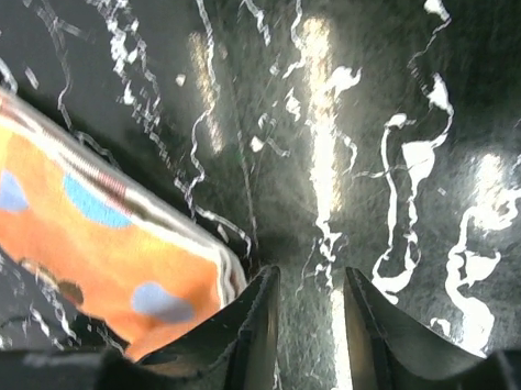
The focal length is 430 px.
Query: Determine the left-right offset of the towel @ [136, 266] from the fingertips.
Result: 11.0 cm left
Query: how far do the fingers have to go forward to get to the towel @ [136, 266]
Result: 7.1 cm
